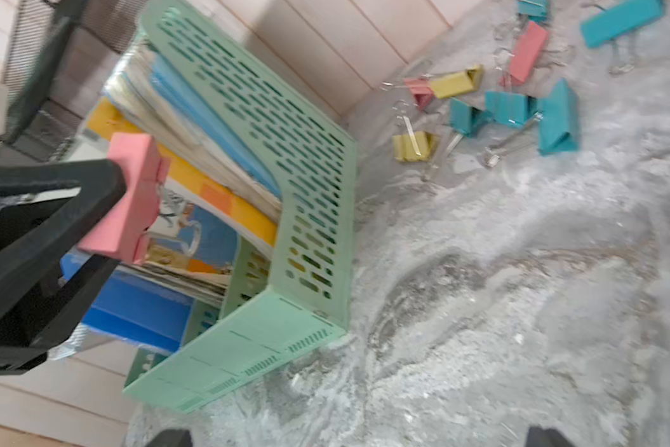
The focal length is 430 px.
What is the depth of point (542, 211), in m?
0.302
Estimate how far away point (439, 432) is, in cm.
28.0
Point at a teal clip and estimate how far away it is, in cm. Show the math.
Position in the image: (557, 105)
Edge pixels: (558, 81), (558, 152)
Apparent span = 152 - 81 = 71 px
Actual span ~ 5.4 cm
Distance from the camera = focal length * actual span / apparent span = 430 * 5.4 / 71 = 32.7 cm
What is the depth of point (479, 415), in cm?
26.5
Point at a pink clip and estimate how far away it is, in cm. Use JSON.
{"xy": [116, 238], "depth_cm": 18.3}
